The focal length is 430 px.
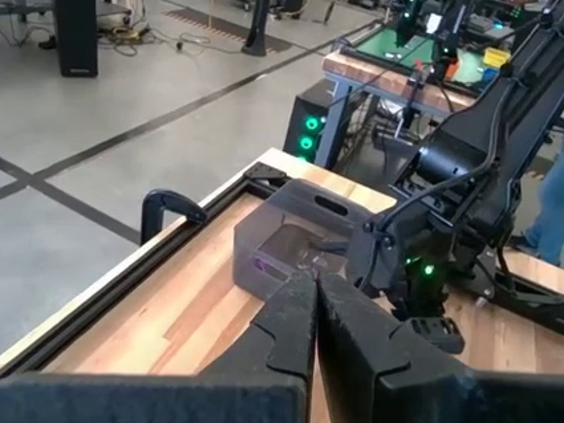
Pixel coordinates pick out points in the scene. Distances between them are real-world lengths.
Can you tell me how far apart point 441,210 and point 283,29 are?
5309 mm

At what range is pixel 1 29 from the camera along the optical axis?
3.435 metres

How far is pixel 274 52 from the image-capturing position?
449.6cm

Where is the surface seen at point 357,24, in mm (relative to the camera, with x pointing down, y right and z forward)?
(-2551, 1031, 5881)

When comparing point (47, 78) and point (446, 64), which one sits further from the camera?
point (47, 78)

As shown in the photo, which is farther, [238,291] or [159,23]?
[159,23]

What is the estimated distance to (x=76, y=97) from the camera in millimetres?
2797

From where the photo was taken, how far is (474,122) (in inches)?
16.37

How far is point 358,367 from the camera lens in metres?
0.068

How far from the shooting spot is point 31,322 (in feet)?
4.633

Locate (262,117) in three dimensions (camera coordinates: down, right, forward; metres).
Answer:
(-0.686, -0.145, 3.146)

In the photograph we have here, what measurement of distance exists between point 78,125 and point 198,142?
0.700m

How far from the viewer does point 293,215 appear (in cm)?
71.3

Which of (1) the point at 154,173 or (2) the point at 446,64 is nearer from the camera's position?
(2) the point at 446,64

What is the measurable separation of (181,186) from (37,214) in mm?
674

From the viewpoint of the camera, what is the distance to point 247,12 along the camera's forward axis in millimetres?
5449

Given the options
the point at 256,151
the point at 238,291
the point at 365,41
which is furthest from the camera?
the point at 256,151

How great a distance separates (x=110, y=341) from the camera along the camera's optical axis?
46.5 centimetres

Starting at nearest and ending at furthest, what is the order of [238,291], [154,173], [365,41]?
1. [238,291]
2. [365,41]
3. [154,173]

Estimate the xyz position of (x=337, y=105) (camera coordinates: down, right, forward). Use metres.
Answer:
(-0.444, 0.233, 1.807)

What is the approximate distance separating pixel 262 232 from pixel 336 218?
0.405 ft

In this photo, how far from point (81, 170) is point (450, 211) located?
83.86 inches

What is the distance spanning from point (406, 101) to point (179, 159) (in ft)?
4.444
